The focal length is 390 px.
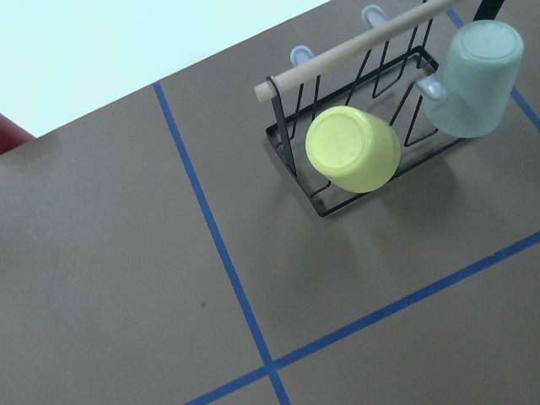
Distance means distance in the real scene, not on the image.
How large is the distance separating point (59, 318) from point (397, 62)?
1.752 feet

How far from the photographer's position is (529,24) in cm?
50.8

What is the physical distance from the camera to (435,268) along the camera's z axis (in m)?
0.435

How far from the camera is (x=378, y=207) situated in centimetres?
46.2

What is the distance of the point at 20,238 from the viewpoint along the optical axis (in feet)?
1.673

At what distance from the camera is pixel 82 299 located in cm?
47.5

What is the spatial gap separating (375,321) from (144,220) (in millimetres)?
301

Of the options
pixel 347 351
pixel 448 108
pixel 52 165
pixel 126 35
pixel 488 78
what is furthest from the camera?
pixel 126 35

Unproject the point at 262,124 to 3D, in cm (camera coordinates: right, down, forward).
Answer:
(-0.9, -10.5, 51.4)

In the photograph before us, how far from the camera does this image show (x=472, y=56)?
32.3 centimetres

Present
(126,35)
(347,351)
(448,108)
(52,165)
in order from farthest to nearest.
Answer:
(126,35), (52,165), (347,351), (448,108)

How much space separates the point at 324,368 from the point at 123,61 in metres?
0.592

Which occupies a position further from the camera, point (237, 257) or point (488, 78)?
point (237, 257)

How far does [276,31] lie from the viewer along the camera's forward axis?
55.5 centimetres

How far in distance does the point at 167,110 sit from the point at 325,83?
21.8 cm

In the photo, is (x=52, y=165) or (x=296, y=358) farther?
(x=52, y=165)

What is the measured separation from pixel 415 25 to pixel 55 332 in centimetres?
50.4

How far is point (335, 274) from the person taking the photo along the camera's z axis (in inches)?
17.59

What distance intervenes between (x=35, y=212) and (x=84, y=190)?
72 millimetres

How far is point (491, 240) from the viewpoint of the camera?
43.5cm

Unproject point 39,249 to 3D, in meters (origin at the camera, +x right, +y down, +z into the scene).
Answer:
(-0.296, 0.058, 0.502)

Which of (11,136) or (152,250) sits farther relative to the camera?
(11,136)

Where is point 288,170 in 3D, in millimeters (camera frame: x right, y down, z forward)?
(23, -42, 490)
